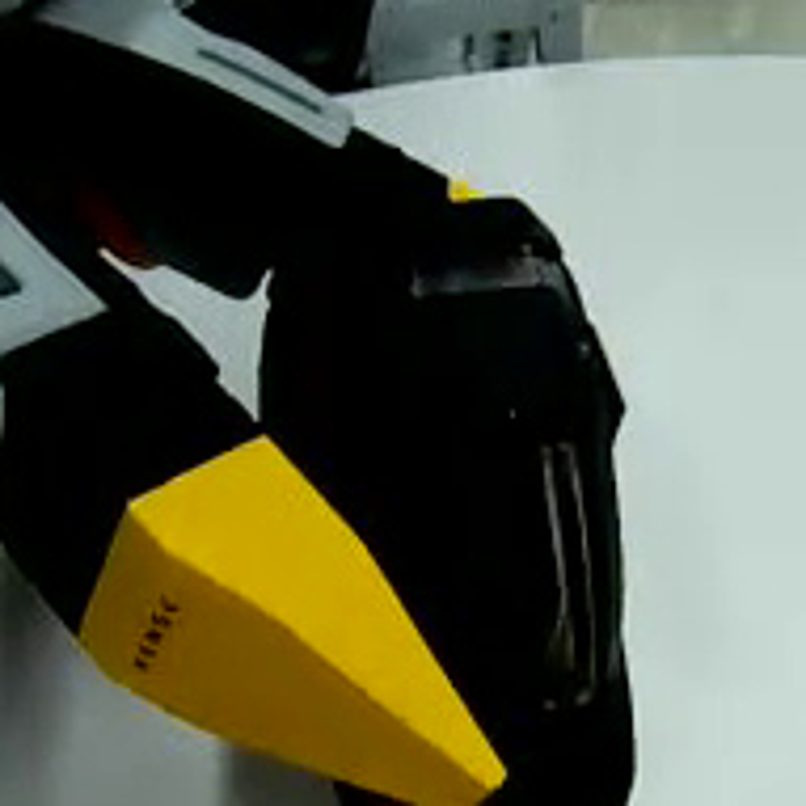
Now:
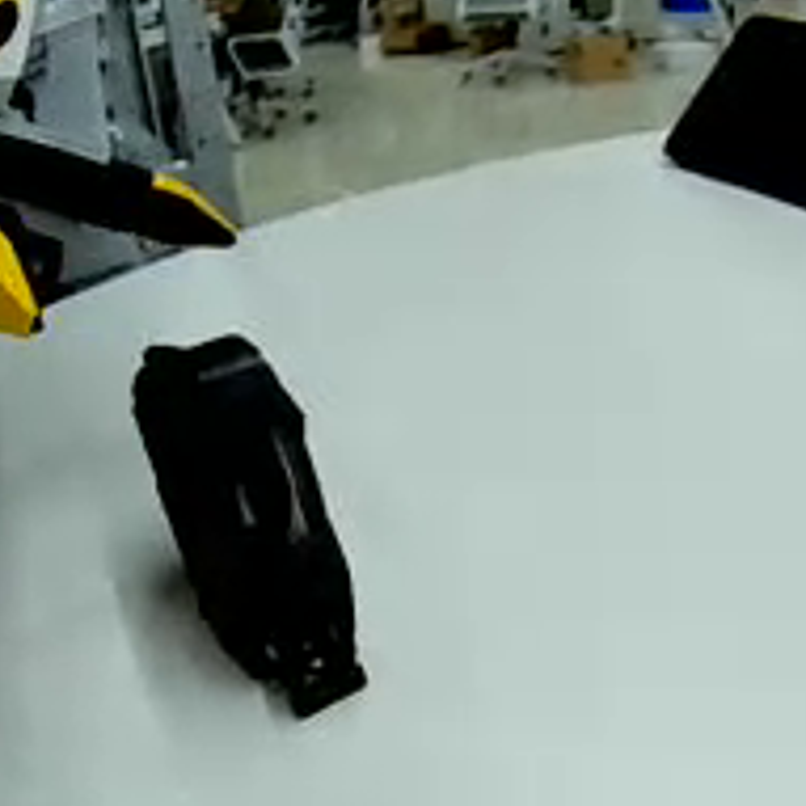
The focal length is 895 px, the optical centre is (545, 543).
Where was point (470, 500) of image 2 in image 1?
out of view
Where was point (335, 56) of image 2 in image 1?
out of view
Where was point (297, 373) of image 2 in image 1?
[611, 271]
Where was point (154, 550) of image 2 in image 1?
hidden
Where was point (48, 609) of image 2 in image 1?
hidden
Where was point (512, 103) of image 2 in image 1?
out of view
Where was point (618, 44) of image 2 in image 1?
out of view
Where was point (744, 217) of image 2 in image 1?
out of view
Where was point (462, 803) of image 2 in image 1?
out of view
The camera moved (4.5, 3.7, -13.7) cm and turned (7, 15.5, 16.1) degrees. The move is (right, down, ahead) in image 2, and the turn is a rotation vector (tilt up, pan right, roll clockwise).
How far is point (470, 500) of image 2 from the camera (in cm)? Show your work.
Same point in image 1: out of view, so can't triangulate
Estimated depth ≈ 33.1 cm
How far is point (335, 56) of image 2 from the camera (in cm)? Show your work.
Same point in image 1: out of view, so can't triangulate
Estimated depth ≈ 424.8 cm
